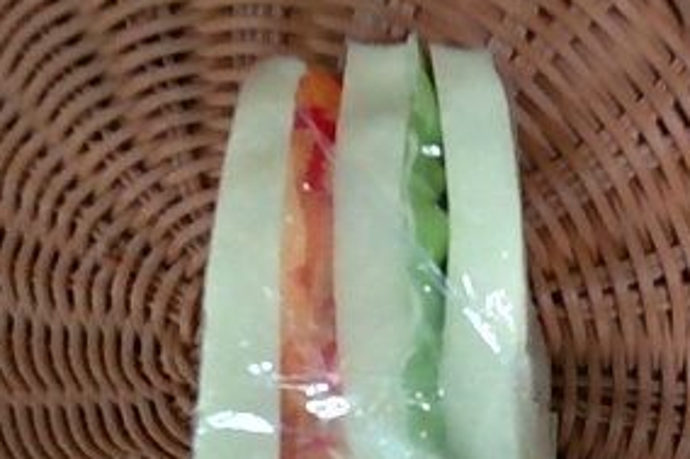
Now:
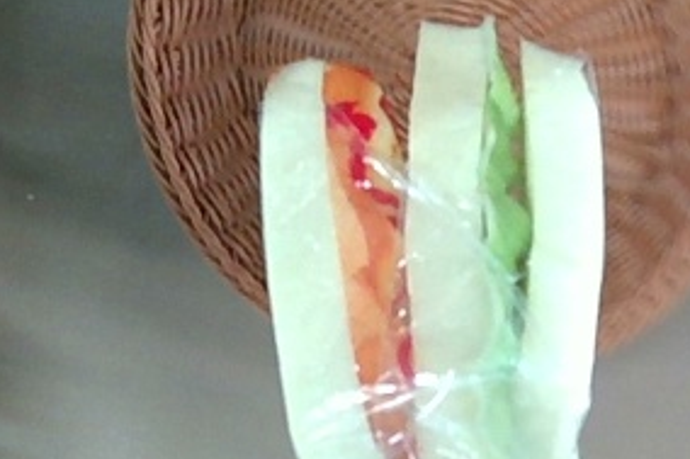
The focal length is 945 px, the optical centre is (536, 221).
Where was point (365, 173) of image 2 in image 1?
moved
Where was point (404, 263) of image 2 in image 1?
moved
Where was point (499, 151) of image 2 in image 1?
moved
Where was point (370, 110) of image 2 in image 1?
moved
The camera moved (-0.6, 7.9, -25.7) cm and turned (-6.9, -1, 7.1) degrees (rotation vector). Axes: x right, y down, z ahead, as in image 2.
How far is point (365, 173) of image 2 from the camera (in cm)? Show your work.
Same point in image 1: it moved, so can't triangulate
Depth by eye ≈ 13.6 cm
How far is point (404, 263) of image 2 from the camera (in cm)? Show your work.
Same point in image 1: it moved, so can't triangulate
Depth by eye ≈ 13.1 cm
